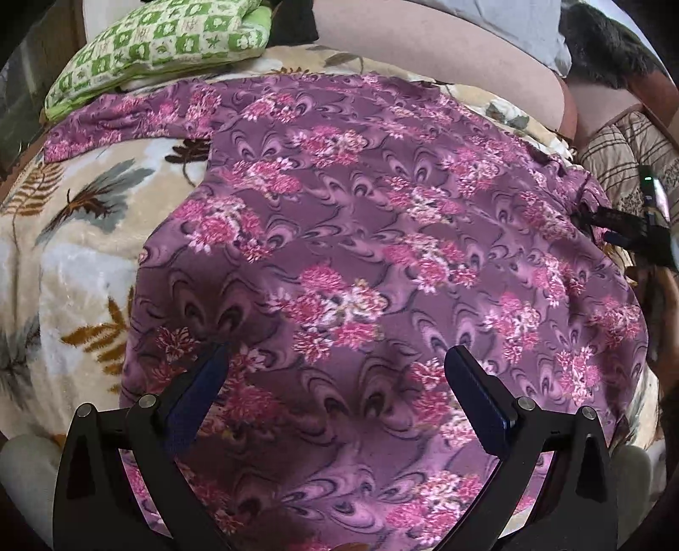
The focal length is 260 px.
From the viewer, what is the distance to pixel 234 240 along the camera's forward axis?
0.149m

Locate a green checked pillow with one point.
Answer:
(161,46)

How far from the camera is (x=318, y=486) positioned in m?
0.105

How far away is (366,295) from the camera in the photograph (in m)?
0.158

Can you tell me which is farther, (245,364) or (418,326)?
(418,326)

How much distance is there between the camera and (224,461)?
102mm

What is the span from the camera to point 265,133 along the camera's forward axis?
222mm

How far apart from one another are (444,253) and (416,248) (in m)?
0.022

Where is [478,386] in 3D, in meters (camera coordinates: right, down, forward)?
(0.052, 0.039, 0.079)

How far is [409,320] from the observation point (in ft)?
0.513

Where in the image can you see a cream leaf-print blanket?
(63,254)

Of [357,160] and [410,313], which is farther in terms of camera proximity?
[357,160]

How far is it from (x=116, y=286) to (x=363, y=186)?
21.4cm

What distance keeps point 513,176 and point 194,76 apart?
0.523m

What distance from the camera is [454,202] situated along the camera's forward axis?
222 millimetres

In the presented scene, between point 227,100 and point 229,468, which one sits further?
point 227,100

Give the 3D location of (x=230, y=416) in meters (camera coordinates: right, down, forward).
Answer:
(-0.055, 0.072, 0.115)

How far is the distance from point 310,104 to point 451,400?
295 millimetres

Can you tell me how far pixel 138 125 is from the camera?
0.220 metres
